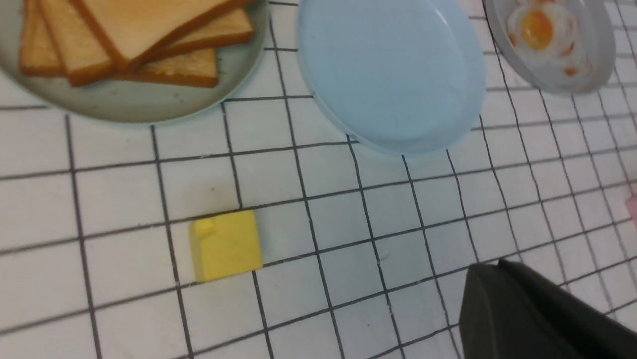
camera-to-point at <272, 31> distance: 0.359 m.
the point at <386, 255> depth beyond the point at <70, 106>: 0.073 m.
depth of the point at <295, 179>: 0.331 m.
